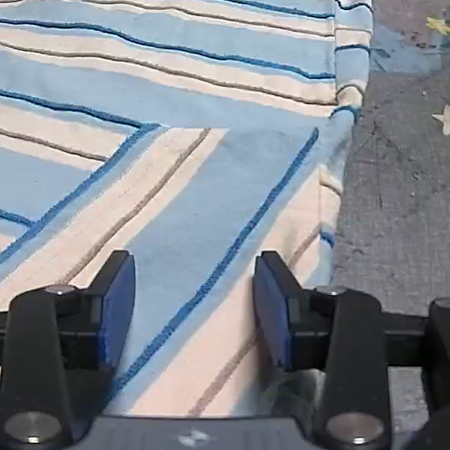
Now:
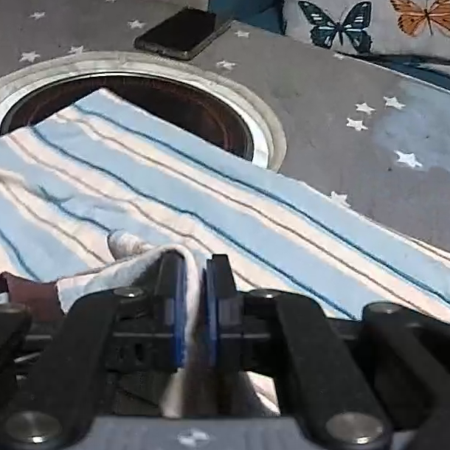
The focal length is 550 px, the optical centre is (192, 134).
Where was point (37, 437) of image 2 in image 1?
on the gripper
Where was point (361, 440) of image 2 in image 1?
on the gripper
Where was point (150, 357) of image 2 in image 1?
on the gripper
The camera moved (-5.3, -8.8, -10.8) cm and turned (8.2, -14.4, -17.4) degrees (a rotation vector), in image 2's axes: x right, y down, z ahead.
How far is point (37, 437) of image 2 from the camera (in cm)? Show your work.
In image 1: it moves with the camera, so can't triangulate
Estimated depth ≈ 5.3 cm
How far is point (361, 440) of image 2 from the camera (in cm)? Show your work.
In image 1: it moves with the camera, so can't triangulate
Estimated depth ≈ 5.3 cm
